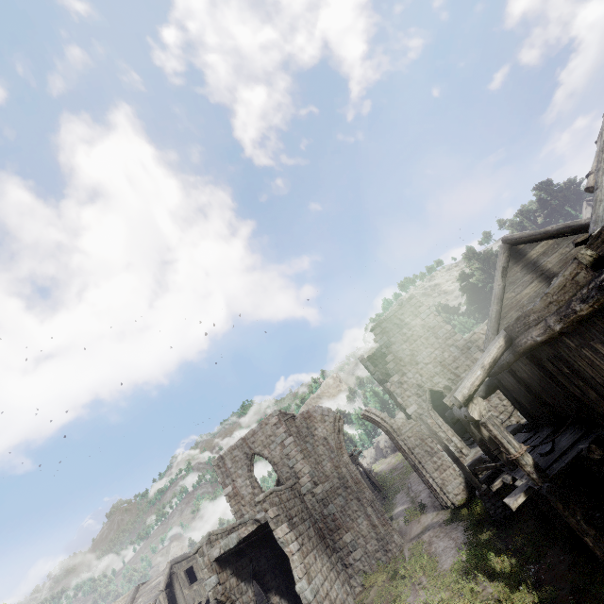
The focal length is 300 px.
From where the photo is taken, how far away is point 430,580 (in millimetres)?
12109

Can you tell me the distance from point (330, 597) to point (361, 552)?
3.43m

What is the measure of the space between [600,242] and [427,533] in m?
17.9

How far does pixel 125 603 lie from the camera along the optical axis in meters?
19.7

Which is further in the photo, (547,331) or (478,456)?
(478,456)

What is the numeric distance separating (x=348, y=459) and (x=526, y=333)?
49.9ft

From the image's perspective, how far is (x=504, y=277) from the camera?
44.5 ft

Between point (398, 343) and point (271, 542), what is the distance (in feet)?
48.7

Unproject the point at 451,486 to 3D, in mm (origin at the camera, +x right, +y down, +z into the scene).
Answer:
(8467, 10443, 17094)

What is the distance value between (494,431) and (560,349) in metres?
2.70

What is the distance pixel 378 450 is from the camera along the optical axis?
68688 millimetres

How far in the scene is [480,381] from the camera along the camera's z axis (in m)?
8.54

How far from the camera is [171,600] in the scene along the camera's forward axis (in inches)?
1013

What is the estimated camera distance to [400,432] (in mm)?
18984

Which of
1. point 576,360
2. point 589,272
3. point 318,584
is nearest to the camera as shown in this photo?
point 589,272

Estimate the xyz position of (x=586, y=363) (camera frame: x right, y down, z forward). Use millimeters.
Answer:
(6117, 1329, 6492)

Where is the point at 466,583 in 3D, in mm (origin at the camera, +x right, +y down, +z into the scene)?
(5675, 9707, 10406)

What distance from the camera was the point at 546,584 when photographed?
8297mm

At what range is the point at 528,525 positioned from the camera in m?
10.9

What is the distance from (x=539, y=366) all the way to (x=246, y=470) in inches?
741

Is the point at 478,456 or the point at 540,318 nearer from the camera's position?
the point at 540,318

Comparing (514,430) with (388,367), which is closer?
(514,430)

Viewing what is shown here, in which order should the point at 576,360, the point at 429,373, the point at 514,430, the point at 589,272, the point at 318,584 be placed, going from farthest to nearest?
the point at 429,373
the point at 514,430
the point at 318,584
the point at 576,360
the point at 589,272
